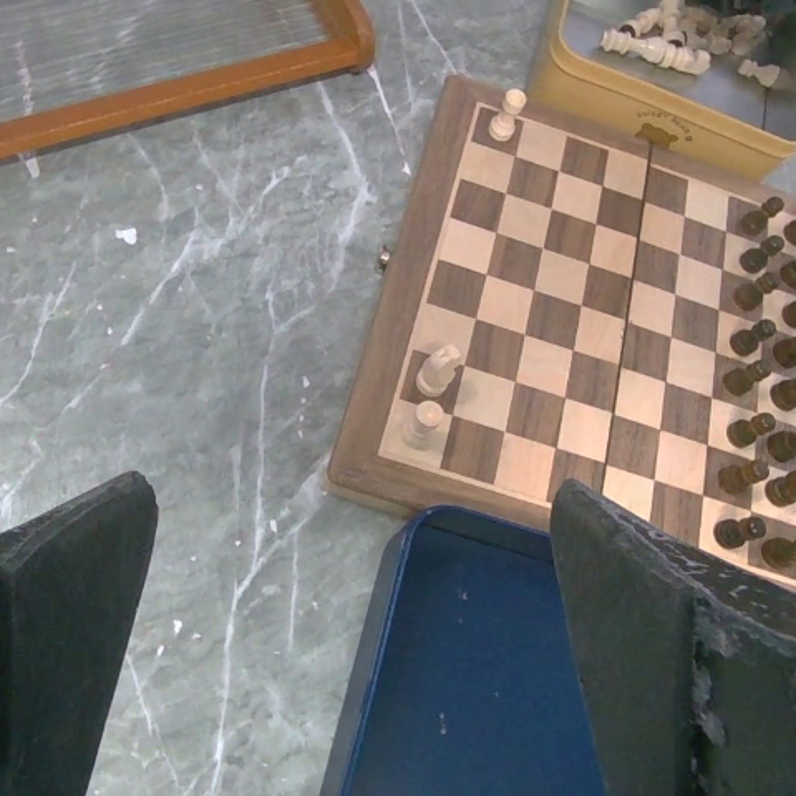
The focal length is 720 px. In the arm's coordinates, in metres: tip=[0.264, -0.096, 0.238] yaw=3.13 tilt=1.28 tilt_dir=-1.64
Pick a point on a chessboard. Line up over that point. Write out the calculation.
Chessboard: pixel (558, 282)
Going straight down, the gripper lands at: (282, 609)
Error right in the picture: about 0.151 m
Error up in the picture: about 0.189 m
Picture right, in the arm's axes = (cos(yaw), sin(yaw)) = (cos(3.13), sin(3.13)) = (-1.000, 0.012)
Picture up, in the arm's axes = (-sin(yaw), cos(yaw)) = (-0.012, -1.000)
Move = error right * picture right + error up * picture up = 0.151 * (-1.000, 0.012) + 0.189 * (-0.012, -1.000) = (-0.153, -0.187) m
Goal = tip + move = (0.264, -0.096) + (-0.153, -0.187) = (0.111, -0.283) m
Distance to move = sqrt((-0.153)^2 + (-0.187)^2) = 0.242 m
Already lined up (within 0.02 m)? 0.242 >= 0.02, so no
